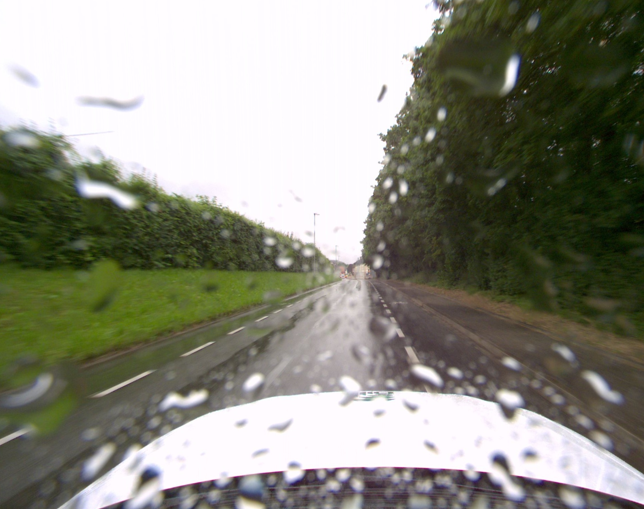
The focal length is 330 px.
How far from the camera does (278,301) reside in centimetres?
1800

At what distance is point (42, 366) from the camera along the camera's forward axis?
5.41 metres

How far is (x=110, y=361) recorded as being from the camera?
6.64 meters

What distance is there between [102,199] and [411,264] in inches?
999

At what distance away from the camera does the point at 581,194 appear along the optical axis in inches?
225

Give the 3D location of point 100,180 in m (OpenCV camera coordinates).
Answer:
(-6.32, -2.10, 10.57)

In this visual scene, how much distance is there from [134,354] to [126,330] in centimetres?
57

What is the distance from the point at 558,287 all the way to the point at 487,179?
3.43 metres

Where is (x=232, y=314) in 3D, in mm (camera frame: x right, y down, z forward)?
(-3063, 2102, 12111)

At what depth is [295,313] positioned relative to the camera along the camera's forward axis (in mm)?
11952

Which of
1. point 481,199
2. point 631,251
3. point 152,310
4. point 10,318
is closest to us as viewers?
point 631,251

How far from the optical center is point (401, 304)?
1364cm

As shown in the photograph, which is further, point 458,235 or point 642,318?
point 458,235

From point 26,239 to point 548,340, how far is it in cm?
1146

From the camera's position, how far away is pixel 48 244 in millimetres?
9162

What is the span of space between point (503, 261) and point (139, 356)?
11.0m

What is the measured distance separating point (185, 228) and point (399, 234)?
1531cm

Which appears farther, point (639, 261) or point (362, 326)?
point (362, 326)

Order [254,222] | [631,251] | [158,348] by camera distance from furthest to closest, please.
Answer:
[254,222]
[158,348]
[631,251]

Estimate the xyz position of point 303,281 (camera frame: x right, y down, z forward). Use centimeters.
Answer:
(-153, 256, 3119)

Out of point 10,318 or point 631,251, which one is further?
point 10,318

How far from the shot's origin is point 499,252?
10.5 meters

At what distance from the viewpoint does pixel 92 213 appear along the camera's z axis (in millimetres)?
10380
